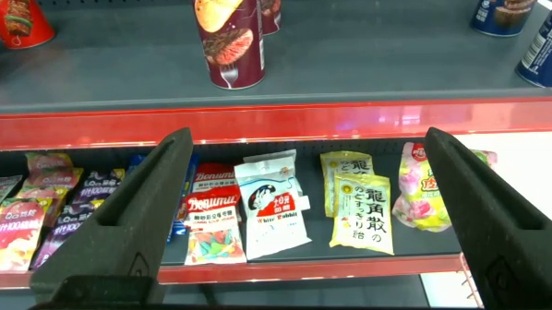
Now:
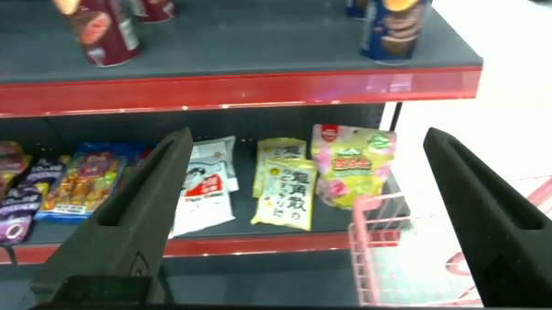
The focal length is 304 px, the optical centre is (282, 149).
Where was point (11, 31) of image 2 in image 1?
[103, 45]
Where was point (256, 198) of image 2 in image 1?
[330, 218]
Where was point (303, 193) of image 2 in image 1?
[381, 213]
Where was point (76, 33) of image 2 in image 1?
[210, 52]
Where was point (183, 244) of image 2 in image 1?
[258, 268]
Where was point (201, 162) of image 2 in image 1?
[269, 179]
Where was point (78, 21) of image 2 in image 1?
[218, 39]
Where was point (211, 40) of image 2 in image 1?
[338, 57]
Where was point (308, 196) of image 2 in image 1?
[386, 215]
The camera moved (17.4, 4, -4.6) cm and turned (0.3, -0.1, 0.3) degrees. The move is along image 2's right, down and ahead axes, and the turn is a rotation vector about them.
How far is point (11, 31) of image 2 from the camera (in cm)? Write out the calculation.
In image 1: (103, 45)
Lens distortion: small
Without the rotation = (103, 45) rotated by (-0.3, 0.1, -0.3) degrees = (103, 48)
Disparity in x = 103 - 11 = 92 px
Pixels from centre = 103 - 282 = -179 px
Depth = (focal length × move right - pixels from centre × move ahead) / disparity = (304 × 17.4 - (-179) × (-4.6)) / 92 = (5289.6 - 823.4) / 92 = 4466.2 / 92 = 48.5 cm
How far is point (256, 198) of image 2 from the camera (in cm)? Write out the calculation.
In image 1: (330, 218)
Lens distortion: small
Without the rotation = (330, 218) rotated by (-0.3, 0.1, -0.3) degrees = (331, 219)
Disparity in x = 331 - 256 = 75 px
Pixels from centre = 331 - 282 = 49 px
Depth = (focal length × move right - pixels from centre × move ahead) / disparity = (304 × 17.4 - 49 × (-4.6)) / 75 = (5289.6 - (-225.4)) / 75 = 5515 / 75 = 73.5 cm
